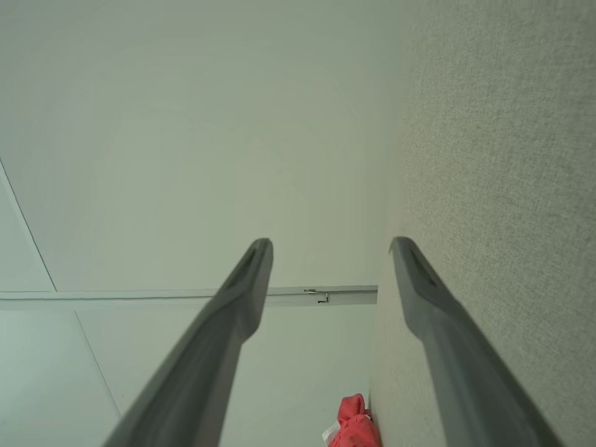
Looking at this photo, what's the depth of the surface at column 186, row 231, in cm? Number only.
81.8

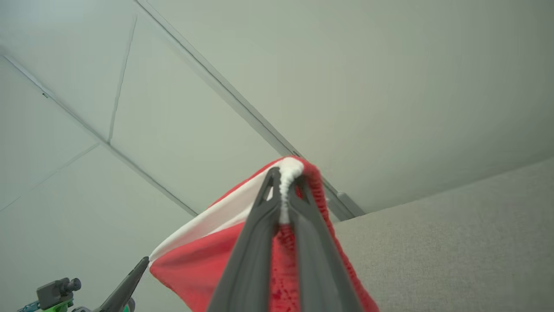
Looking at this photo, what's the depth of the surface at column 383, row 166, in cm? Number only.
65.4

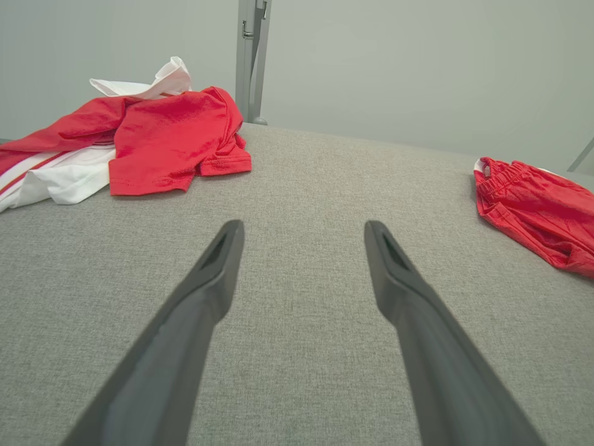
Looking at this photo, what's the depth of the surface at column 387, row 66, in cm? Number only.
67.4

